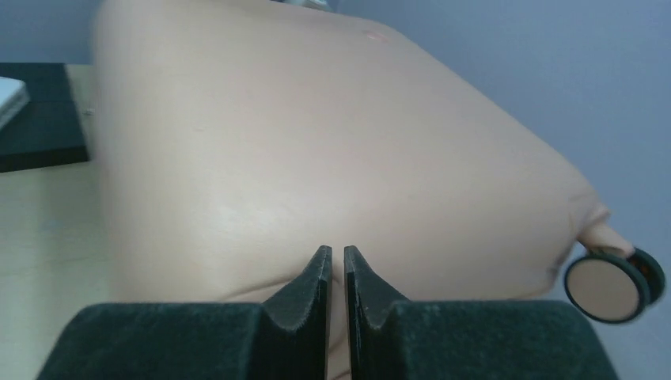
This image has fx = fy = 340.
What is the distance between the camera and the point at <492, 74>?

0.470 m.

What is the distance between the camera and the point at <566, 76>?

0.394 m.

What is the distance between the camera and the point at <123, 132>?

0.206 m.

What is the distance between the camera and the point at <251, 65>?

0.255 m.

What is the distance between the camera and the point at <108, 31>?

0.268 m.

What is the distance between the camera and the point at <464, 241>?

0.205 m.

